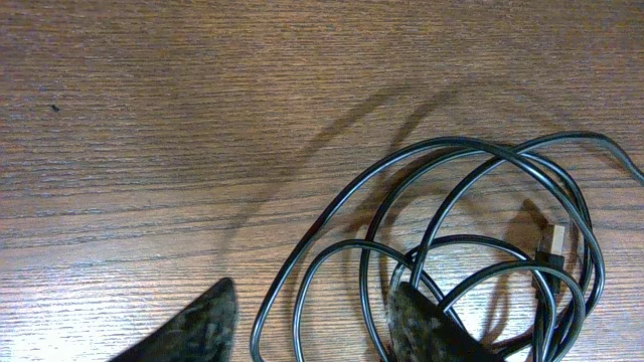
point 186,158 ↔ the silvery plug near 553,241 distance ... 6.1 inches
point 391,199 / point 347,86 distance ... 1.9 inches
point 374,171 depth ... 5.1 inches
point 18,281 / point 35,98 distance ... 2.8 inches
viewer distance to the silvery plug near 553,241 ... 5.4 inches
